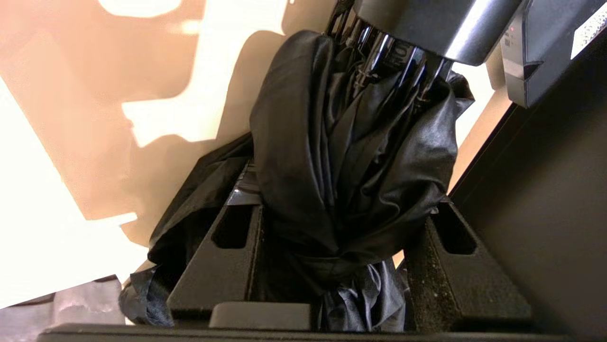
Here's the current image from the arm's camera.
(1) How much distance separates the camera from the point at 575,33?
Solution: 153mm
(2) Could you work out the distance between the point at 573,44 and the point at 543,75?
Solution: 18mm
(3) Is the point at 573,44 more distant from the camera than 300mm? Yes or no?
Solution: no
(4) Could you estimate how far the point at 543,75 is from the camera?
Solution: 167mm
